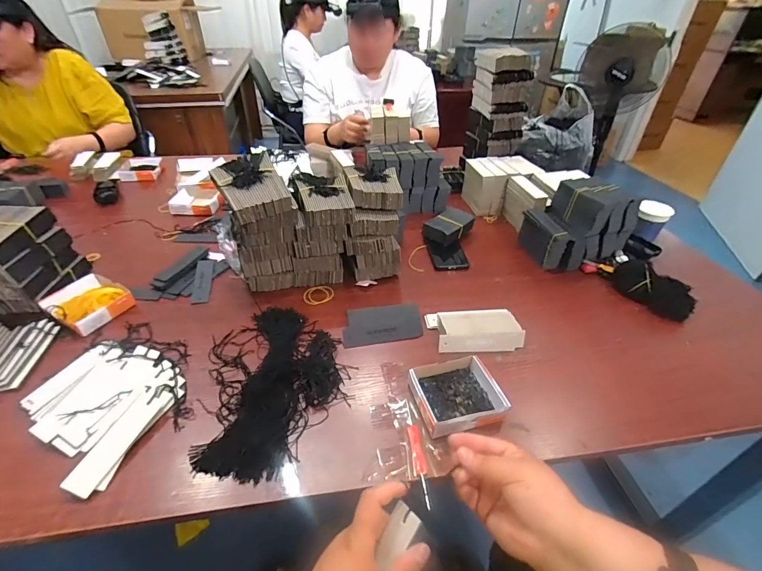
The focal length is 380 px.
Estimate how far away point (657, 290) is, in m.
0.702
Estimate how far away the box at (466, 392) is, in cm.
54.4
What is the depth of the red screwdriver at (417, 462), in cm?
47.6
